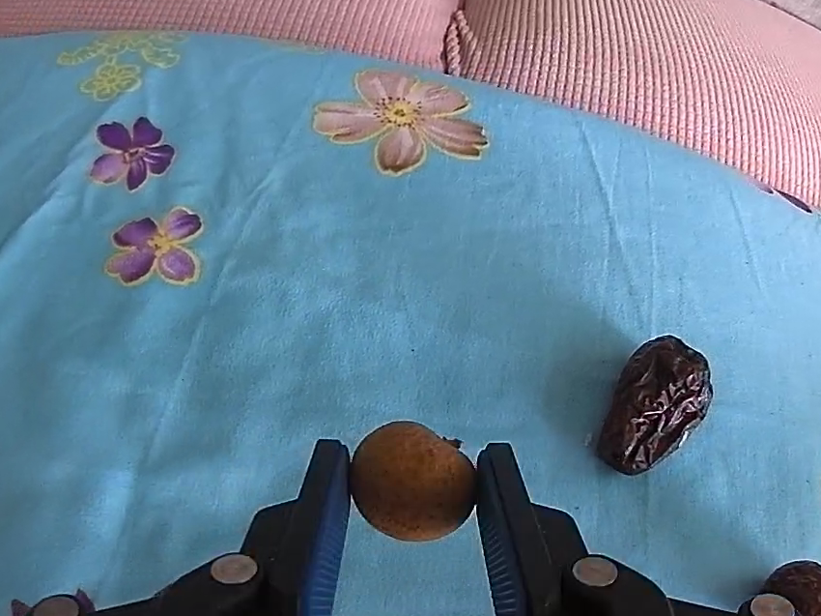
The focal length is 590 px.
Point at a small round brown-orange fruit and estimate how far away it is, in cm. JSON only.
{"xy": [409, 482], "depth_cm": 11.2}
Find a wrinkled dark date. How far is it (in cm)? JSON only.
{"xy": [662, 398], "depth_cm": 19.8}
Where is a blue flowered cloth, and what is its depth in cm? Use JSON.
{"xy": [82, 329], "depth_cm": 19.9}
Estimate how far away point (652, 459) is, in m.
0.195
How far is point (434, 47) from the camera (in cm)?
42.5
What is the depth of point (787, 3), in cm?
55.2
